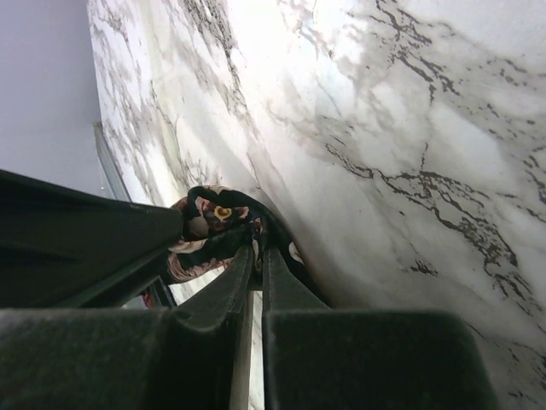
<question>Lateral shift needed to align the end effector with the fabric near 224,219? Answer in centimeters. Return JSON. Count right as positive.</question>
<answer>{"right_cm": -1.6}</answer>
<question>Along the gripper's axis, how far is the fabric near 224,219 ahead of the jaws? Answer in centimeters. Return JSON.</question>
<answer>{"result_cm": 1.0}</answer>
